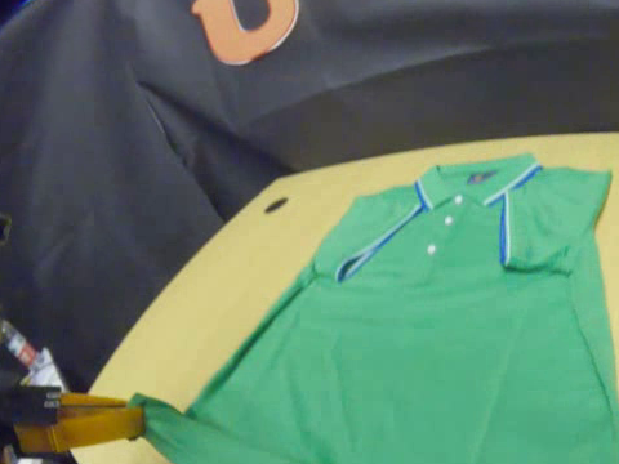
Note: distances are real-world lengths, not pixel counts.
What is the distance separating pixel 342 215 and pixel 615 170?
1.273ft

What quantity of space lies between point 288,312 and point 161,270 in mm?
742

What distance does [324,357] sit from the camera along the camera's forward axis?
14.14 inches

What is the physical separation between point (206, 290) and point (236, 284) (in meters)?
0.076

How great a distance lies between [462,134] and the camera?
2.172 feet

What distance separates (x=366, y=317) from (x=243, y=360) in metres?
0.151

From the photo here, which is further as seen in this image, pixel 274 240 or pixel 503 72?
pixel 274 240

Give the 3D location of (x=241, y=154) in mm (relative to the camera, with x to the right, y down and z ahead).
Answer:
(-182, -221, 1006)

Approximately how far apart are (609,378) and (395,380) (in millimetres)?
162

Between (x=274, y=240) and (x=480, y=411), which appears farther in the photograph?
(x=274, y=240)

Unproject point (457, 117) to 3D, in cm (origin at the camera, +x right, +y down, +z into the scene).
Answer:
(22.5, -22.7, 64.4)

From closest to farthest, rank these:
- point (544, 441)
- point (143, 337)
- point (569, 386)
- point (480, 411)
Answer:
point (544, 441)
point (569, 386)
point (480, 411)
point (143, 337)

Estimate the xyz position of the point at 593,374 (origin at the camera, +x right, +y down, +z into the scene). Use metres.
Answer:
(0.179, 0.101, 0.201)

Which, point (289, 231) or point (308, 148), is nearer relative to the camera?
point (289, 231)

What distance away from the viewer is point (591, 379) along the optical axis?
19.9 cm

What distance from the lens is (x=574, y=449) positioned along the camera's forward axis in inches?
6.52

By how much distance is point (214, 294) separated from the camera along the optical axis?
0.623 metres

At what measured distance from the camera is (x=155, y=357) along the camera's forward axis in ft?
1.875

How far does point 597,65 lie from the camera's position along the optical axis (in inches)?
17.29

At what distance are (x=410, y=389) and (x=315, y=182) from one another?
62.3 cm

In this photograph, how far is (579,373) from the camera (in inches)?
8.20

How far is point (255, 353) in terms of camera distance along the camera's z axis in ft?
1.383

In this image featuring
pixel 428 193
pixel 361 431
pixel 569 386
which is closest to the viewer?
pixel 569 386
